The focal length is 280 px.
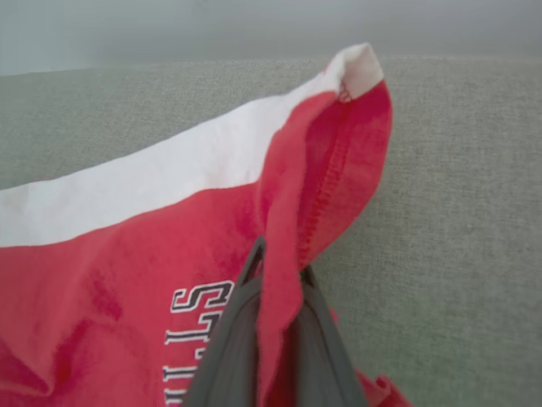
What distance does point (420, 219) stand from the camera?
13.1 cm

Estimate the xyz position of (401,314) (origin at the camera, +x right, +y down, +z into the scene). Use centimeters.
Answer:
(5.7, 4.9, 11.9)

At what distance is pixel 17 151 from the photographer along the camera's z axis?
0.231 m

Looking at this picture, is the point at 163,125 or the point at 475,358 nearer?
the point at 475,358

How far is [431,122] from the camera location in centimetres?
14.3

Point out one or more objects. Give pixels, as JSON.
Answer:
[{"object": "hem", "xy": [326, 192]}]

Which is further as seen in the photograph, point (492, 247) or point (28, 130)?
point (28, 130)

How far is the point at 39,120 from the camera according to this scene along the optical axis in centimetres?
23.8

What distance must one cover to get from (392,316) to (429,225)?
0.046 meters

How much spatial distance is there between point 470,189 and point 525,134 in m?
0.039

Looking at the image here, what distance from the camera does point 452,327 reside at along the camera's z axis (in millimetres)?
113

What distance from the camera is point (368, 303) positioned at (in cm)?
12.4

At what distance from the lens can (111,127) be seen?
0.684 feet

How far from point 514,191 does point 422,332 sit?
78 millimetres

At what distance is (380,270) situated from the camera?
0.420ft

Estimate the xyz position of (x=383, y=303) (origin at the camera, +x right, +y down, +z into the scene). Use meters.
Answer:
(0.050, 0.045, 0.123)

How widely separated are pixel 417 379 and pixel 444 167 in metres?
0.096

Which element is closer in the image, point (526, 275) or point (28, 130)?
point (526, 275)
